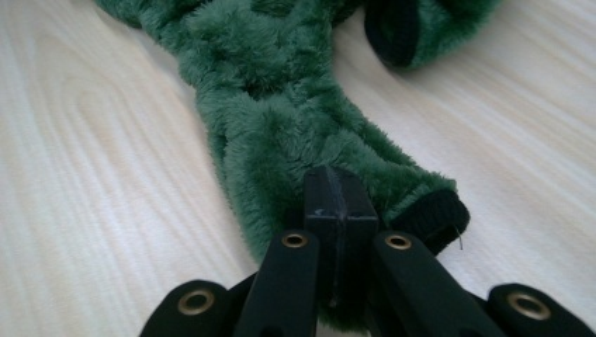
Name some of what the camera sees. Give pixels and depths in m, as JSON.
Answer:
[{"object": "dark ribbed cuff", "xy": [430, 211], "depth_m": 0.085}]

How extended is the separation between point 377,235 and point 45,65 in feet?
0.591

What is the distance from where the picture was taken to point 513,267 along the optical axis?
10.4 cm

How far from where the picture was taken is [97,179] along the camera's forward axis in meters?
0.126

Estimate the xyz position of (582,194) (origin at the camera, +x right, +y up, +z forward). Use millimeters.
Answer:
(106, -10, 112)

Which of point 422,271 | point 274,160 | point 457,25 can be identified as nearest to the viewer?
point 422,271

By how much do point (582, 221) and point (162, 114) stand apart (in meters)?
0.171

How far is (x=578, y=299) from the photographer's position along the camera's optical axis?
0.099 m

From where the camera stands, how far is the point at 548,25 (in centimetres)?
14.5

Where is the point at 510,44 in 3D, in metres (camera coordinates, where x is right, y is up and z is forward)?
(0.100, 0.058, 0.142)

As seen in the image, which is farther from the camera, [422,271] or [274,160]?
[274,160]

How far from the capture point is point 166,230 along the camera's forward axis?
11.5cm

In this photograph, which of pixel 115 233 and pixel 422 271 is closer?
pixel 422 271

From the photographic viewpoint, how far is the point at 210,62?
125 millimetres

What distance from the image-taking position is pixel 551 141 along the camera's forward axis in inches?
4.78

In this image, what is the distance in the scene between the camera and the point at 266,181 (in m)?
0.097

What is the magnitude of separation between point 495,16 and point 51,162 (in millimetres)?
216

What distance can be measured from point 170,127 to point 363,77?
0.089 m
